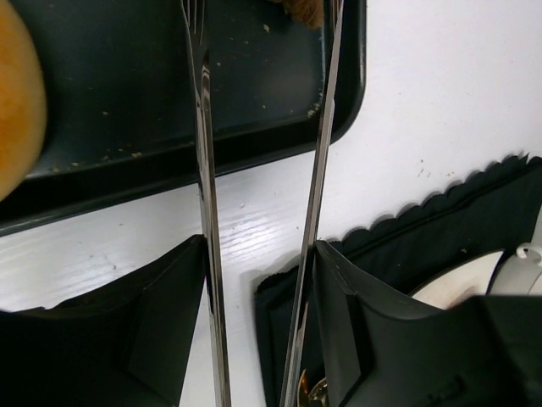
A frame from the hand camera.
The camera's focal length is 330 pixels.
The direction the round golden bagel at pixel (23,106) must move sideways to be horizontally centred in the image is right.
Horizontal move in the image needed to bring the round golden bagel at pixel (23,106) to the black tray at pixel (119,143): right.
